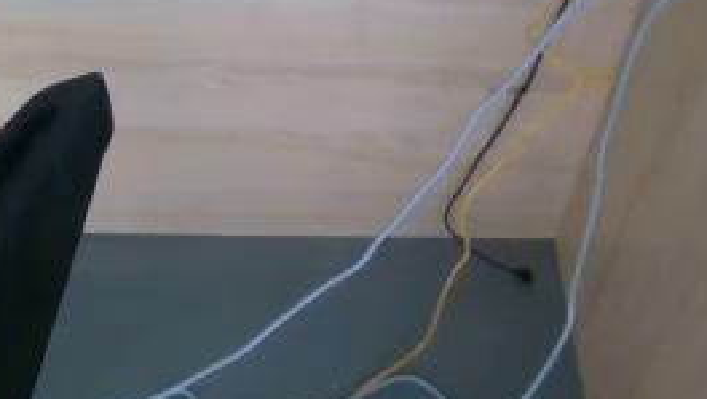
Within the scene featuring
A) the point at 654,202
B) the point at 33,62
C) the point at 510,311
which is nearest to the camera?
the point at 654,202

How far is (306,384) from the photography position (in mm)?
1101

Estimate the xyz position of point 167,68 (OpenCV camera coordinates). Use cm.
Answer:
(-20.5, -14.4, 100.4)

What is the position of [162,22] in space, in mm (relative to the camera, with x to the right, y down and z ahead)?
(-201, -186, 953)

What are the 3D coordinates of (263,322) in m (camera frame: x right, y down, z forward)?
(-0.109, 0.155, 1.147)

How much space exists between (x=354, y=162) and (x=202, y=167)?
0.189 metres

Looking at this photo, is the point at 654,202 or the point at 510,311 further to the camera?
the point at 510,311

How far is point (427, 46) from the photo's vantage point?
0.979 metres

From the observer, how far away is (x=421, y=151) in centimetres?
110.7

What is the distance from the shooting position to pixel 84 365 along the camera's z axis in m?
1.104

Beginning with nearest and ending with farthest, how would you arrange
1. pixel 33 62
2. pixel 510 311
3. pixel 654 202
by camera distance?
pixel 654 202
pixel 33 62
pixel 510 311

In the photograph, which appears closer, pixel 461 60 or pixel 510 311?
pixel 461 60

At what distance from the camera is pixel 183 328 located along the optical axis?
1.139 m

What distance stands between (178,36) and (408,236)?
428mm

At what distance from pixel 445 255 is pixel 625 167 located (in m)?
0.309

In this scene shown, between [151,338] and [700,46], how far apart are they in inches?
28.35

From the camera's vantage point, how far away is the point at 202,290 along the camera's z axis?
117.1 centimetres

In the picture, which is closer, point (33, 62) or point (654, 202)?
point (654, 202)

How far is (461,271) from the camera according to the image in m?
1.194

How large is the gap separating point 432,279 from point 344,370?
0.171 m

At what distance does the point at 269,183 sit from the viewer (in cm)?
115.1

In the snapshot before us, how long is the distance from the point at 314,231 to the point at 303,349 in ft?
0.560

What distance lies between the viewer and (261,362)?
1115 millimetres
